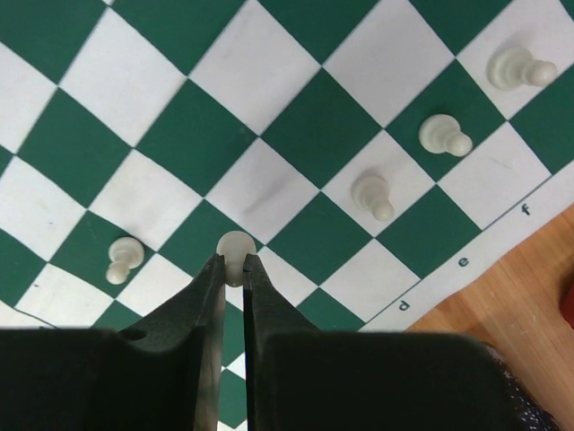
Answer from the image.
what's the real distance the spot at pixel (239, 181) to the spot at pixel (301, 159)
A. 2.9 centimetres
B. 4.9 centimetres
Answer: A
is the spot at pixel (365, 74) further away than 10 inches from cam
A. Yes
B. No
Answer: B
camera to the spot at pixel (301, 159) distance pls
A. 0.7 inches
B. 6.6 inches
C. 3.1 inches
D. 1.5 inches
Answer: B
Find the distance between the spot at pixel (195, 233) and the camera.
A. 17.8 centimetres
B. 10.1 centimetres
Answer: A
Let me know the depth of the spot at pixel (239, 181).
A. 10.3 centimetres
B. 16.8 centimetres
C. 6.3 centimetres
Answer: B
